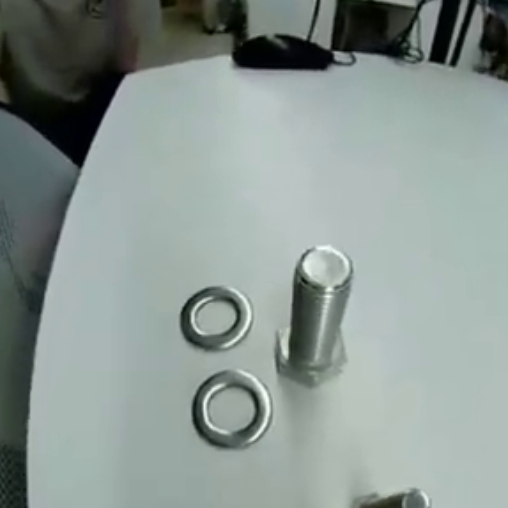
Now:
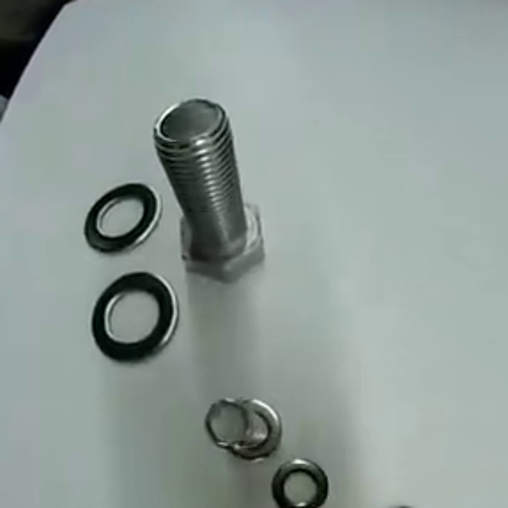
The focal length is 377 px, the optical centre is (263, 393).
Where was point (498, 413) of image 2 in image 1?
out of view
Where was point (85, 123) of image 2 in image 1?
[168, 215]
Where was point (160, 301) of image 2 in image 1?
[254, 399]
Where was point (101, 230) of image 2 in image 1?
[196, 327]
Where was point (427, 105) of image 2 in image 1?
[463, 227]
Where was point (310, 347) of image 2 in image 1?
[378, 444]
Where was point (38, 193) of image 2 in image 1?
[125, 278]
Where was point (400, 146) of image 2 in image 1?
[443, 269]
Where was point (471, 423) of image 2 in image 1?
[497, 501]
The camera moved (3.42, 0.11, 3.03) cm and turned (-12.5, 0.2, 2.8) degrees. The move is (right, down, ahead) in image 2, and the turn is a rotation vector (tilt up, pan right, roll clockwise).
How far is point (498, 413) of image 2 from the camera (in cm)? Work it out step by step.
In image 1: out of view, so can't triangulate
Depth ≈ 12.7 cm
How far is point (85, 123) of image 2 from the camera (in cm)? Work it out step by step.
In image 1: (168, 215)
Lens distortion: too large to triangulate
Depth ≈ 15.7 cm
